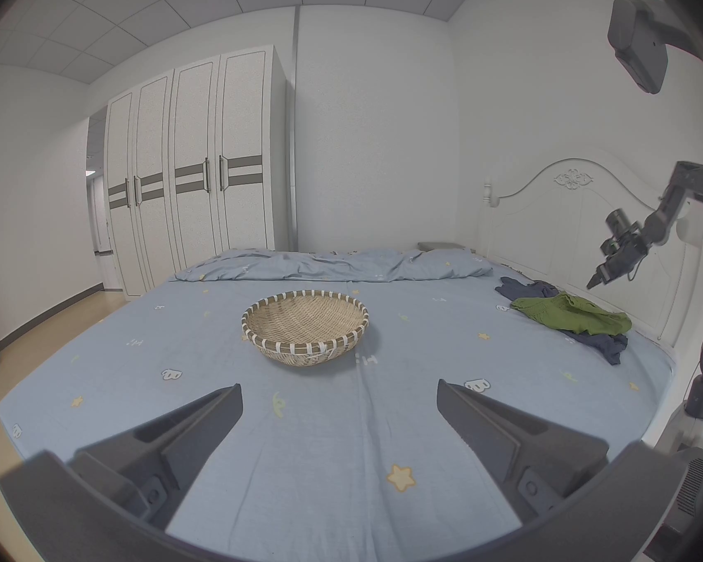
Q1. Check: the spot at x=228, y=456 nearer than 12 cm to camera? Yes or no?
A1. no

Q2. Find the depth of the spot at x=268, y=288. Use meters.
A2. 0.812

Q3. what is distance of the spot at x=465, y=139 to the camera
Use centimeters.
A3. 159.8

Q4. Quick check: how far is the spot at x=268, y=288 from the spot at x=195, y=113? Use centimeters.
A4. 140.4

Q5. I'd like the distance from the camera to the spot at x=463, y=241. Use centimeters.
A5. 187.9

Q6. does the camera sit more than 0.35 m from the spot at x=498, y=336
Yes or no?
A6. yes

